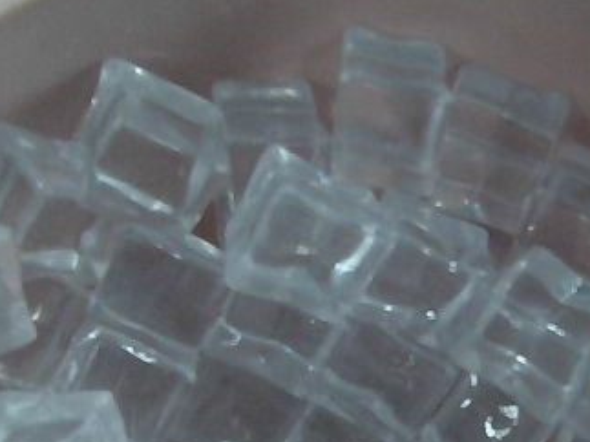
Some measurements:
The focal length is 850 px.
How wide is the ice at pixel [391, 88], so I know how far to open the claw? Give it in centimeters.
Around 2.0 centimeters, I'd say.
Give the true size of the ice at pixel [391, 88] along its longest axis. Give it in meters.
It's about 0.028 meters long.
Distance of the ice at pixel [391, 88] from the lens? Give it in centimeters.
16.2 centimeters.
